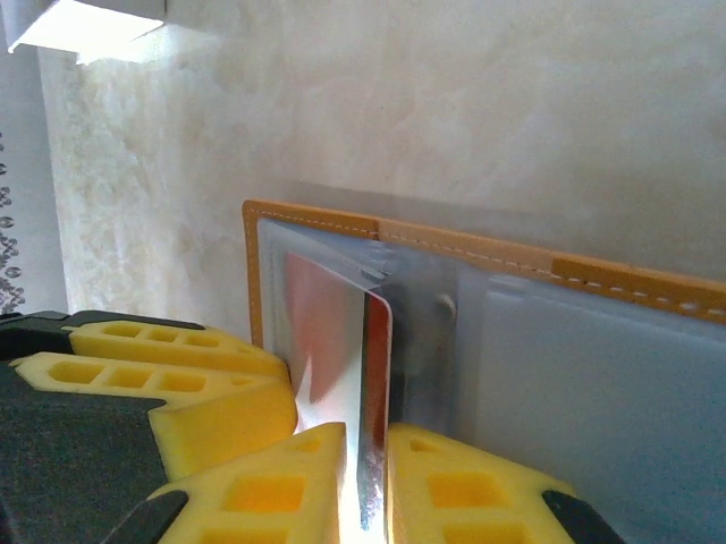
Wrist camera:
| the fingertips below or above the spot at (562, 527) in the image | above |
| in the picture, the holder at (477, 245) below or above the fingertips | above |
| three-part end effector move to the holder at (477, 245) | right 2.2 centimetres / up 3.9 centimetres / forward 1.6 centimetres |
